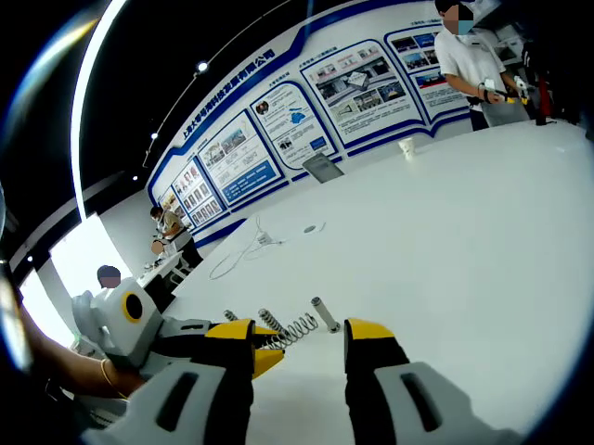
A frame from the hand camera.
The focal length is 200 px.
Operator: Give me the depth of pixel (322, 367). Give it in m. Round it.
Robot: 0.2 m
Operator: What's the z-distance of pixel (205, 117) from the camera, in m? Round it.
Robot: 2.3 m
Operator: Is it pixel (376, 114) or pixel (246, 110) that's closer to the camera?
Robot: Pixel (376, 114)
